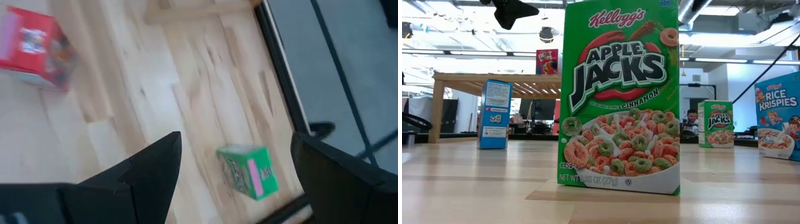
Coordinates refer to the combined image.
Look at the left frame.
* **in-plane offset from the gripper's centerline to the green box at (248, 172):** Right: 4 cm and down: 15 cm.
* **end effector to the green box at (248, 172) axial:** 17 cm.
